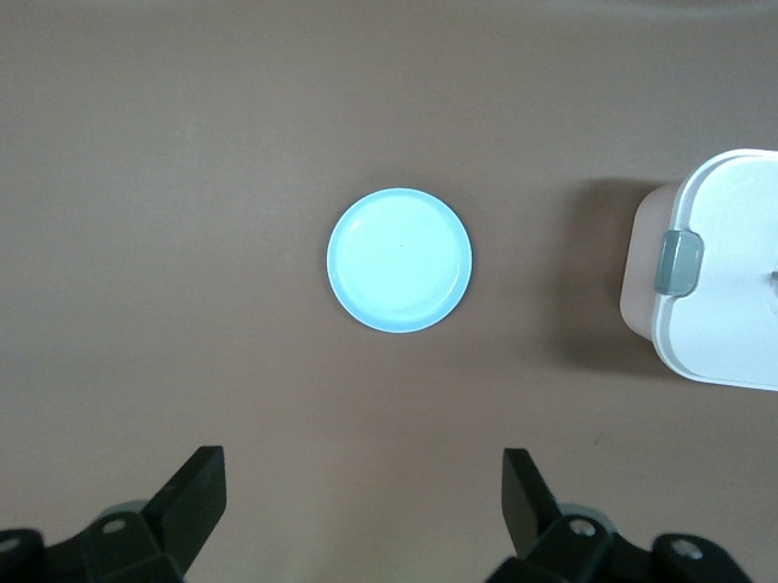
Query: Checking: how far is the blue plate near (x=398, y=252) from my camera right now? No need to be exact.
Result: It's roughly 61 centimeters from the lens.
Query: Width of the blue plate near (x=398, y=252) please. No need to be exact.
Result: It's about 19 centimeters across.
